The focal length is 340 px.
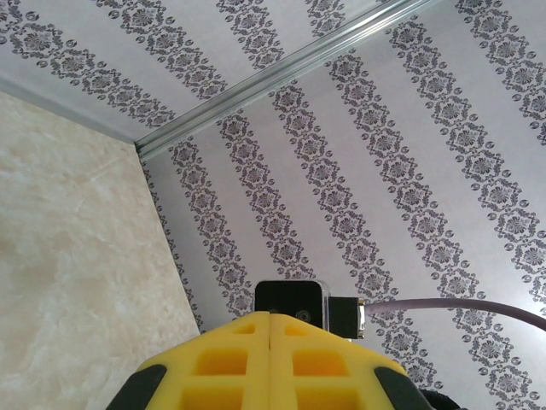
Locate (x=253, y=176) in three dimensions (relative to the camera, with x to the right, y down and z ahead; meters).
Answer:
(-0.029, -0.068, 0.733)

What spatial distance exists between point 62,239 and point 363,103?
0.584 metres

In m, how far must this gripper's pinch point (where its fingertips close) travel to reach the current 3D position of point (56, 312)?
0.390

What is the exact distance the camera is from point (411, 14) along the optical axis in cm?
67.3

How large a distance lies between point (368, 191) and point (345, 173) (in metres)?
0.058

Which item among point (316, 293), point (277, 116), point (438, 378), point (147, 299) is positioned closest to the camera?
point (316, 293)

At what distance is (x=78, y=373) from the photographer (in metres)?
0.376

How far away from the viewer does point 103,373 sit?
40.7 cm

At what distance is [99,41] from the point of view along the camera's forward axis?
492 millimetres

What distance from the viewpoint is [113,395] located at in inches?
15.99

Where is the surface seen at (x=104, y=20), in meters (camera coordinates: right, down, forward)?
(-0.229, -0.262, 0.466)

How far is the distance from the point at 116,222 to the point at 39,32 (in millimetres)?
287

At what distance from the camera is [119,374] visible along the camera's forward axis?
0.428 meters

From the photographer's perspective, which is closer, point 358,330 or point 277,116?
point 358,330

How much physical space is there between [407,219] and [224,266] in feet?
1.265

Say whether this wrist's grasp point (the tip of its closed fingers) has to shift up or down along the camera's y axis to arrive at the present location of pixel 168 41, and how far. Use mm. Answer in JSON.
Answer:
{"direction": "up", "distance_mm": 306}

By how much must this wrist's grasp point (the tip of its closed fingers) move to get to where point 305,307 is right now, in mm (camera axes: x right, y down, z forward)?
(21, 22, 96)

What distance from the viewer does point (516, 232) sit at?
591 mm

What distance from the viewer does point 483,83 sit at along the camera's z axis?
627 mm

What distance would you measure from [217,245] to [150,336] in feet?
0.859

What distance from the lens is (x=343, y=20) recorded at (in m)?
0.667

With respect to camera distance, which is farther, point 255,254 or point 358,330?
point 255,254

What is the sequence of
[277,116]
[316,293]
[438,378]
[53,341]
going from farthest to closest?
[277,116] → [438,378] → [53,341] → [316,293]

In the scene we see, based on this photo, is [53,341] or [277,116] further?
[277,116]

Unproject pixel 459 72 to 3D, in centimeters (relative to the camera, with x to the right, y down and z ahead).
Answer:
(37.0, -26.1, 64.0)

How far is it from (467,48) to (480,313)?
0.499 m

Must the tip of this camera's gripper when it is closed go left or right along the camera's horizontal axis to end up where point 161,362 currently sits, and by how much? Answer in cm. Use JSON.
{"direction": "left", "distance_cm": 2.1}
